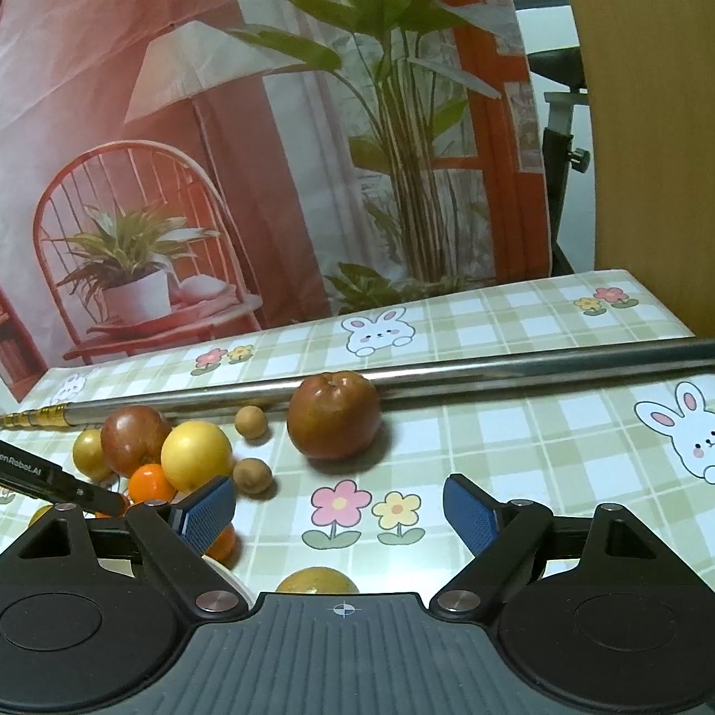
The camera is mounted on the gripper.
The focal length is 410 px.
> is the red apple near x=335, y=418 thinner than 3 cm across
No
> Say how far the lemon near x=197, y=452 is from the red apple near x=335, y=418. Measure in cm.
10
